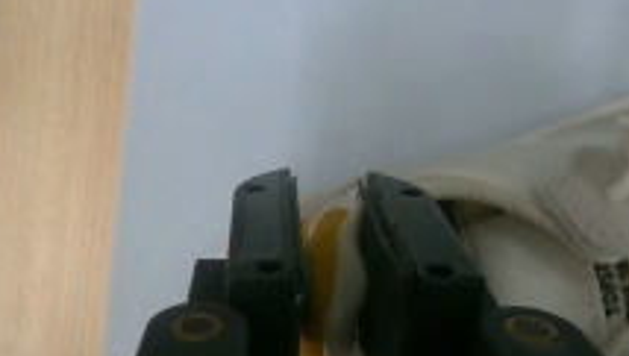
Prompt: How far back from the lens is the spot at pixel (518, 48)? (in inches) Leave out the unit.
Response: 7.2

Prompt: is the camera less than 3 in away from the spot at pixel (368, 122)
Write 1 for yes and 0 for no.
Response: 0

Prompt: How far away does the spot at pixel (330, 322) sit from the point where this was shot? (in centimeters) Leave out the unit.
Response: 10.2

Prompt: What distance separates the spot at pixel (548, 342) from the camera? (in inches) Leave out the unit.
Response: 2.9

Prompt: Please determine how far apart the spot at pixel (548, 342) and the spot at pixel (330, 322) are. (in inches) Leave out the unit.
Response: 1.5

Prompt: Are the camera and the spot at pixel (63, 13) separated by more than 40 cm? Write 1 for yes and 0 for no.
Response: 0

